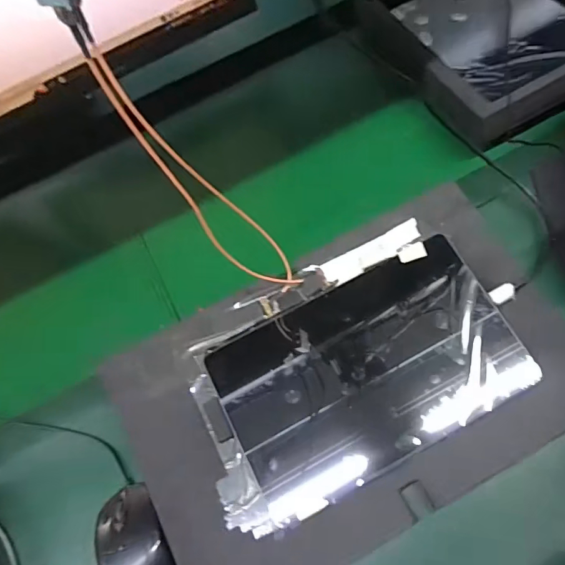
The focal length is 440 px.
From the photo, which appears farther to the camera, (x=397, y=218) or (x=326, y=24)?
(x=326, y=24)

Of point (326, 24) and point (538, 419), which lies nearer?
point (538, 419)

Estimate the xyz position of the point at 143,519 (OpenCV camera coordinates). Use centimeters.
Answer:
(-11.1, 20.0, 36.5)

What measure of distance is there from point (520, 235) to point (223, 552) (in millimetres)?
405

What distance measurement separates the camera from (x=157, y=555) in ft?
1.166

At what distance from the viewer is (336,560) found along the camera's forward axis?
1.048ft

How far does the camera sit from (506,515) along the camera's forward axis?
314mm

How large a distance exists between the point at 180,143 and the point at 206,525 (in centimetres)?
52.5

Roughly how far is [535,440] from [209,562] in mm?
290

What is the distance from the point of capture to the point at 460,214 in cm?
42.2

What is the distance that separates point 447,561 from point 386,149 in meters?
0.432

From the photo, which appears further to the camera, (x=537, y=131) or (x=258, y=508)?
(x=537, y=131)

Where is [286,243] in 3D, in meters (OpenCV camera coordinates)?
(0.013, -0.038, 0.509)

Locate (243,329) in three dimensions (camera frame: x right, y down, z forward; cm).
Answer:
(-3.0, 4.8, 41.7)

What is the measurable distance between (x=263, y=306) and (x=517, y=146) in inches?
12.46

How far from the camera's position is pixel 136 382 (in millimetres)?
433

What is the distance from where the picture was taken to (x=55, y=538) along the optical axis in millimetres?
410

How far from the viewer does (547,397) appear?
1.083 feet

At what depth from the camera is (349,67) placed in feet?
2.168

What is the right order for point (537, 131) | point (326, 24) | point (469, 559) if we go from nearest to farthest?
point (469, 559) → point (537, 131) → point (326, 24)

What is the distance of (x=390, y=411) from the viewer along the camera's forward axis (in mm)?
343

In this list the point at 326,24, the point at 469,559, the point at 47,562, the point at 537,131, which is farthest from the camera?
the point at 326,24
